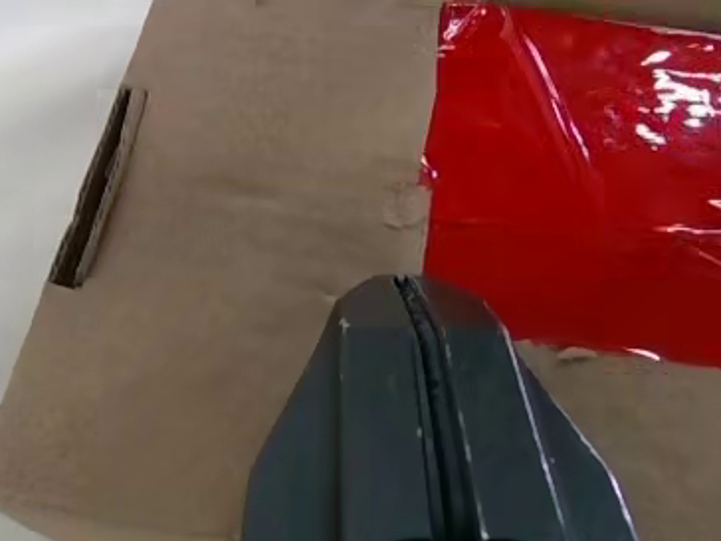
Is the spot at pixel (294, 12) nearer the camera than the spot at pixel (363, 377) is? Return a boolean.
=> false
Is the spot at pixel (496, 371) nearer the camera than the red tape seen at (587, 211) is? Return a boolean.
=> true
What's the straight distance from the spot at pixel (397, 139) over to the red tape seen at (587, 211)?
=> 3 cm
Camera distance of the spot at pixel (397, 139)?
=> It's 12 cm away.
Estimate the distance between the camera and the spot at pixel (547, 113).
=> I'd estimate 12 cm.
